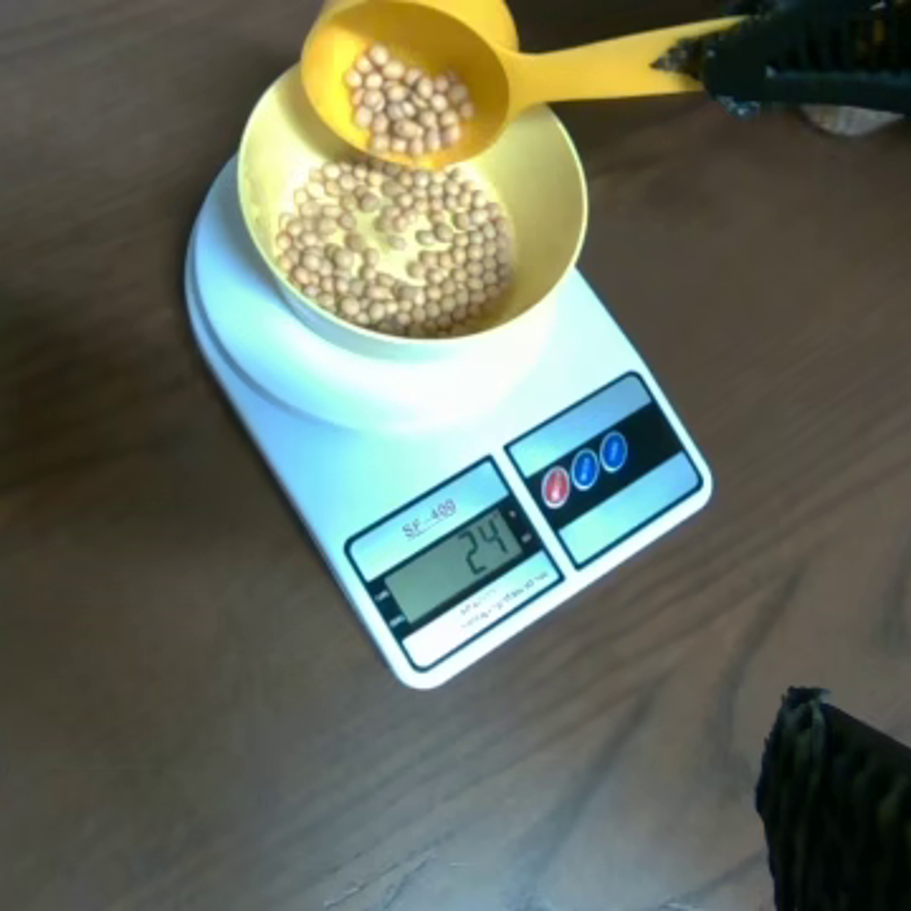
In the gripper's forward direction, the gap from the tips to the white scale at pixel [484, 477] measures 20.7 cm.
Compared with the jaws, the white scale is off to the right.
To be in line with the bright yellow scoop, the fingertips should slide 3.8 cm to the right.
The left/right gap between the gripper fingers and the display measures 3.7 cm to the right.
